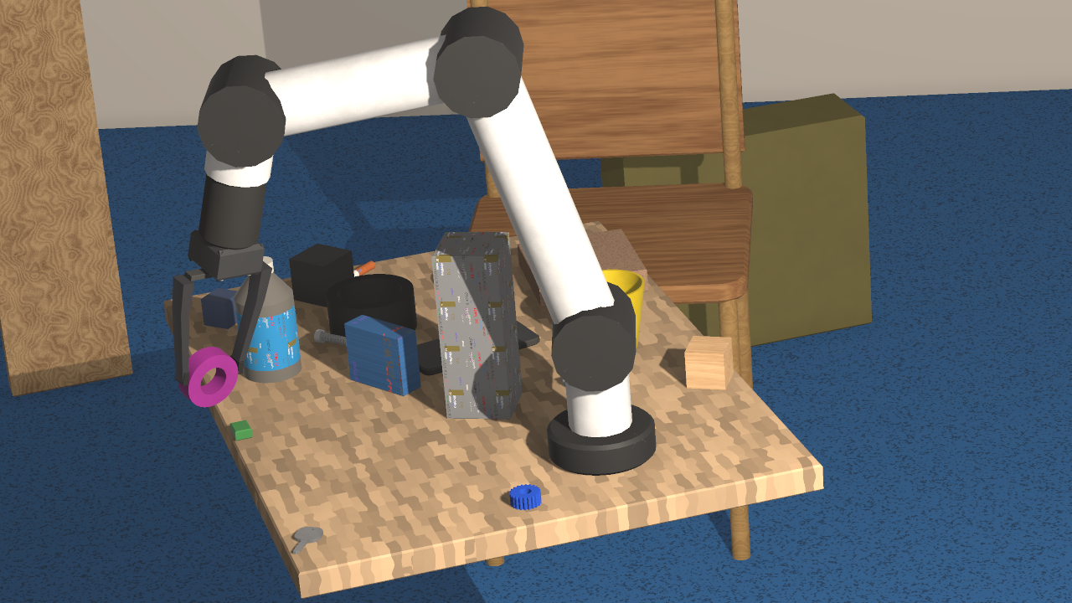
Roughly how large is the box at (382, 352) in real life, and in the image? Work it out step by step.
Physical size: about 8.1 cm
Opposite edges: (379, 320), (386, 391)
Size in the image = sqrt((386 - 379)^2 + (391 - 320)^2) = 71 px
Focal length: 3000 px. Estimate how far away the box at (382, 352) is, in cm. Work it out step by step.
Distance from the camera = focal length * physical size / size in the image = 3000 * 8.1 / 71 = 342.3 cm
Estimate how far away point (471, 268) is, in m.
3.227
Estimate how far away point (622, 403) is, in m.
3.154
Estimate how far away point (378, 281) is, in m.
3.567
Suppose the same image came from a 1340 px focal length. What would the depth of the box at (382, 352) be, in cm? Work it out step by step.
Distance from the camera = focal length * physical size / size in the image = 1340 * 8.1 / 71 = 152.9 cm
